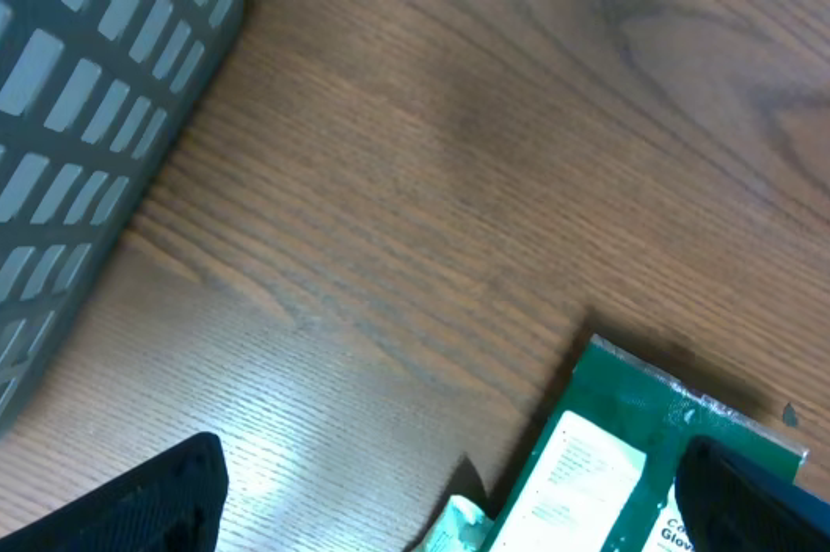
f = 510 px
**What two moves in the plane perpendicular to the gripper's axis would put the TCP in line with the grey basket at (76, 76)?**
left 12.2 cm, up 6.0 cm

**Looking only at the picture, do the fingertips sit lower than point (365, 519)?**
no

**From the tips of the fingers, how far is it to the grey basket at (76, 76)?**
17.4 cm

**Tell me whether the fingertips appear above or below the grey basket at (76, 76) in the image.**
below

